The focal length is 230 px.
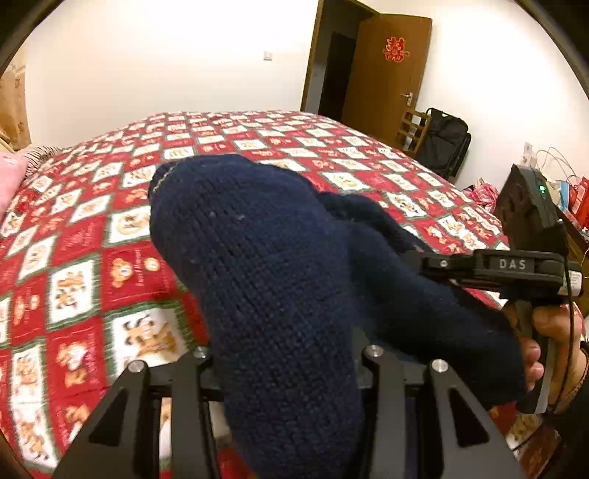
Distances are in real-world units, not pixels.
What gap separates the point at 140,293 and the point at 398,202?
0.425m

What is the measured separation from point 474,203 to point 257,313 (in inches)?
29.55

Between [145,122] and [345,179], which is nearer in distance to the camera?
[345,179]

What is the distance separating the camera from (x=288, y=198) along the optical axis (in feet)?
0.298

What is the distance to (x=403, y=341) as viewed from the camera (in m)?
0.143

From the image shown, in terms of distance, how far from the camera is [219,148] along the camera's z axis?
479 millimetres

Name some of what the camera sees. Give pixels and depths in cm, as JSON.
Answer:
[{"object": "black bag", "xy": [445, 144], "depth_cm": 126.6}, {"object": "brown door", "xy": [387, 74], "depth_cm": 140.2}, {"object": "navy knitted garment", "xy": [257, 265], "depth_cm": 7.5}]

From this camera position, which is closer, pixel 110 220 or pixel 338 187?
pixel 110 220

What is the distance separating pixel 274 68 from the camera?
1333 mm

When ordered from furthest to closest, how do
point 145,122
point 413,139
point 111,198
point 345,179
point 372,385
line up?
point 413,139 > point 145,122 > point 345,179 > point 111,198 > point 372,385

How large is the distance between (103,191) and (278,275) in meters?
0.420

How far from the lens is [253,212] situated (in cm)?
8.3

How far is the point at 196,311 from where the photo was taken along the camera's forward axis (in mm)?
189

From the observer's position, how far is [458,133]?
3.729ft

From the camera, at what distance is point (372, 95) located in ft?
5.338

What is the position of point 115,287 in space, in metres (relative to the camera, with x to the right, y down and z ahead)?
(-0.174, 0.036, 0.177)

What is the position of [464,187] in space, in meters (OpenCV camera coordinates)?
(1.399, -0.512, 1.324)

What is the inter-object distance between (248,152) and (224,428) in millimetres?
496
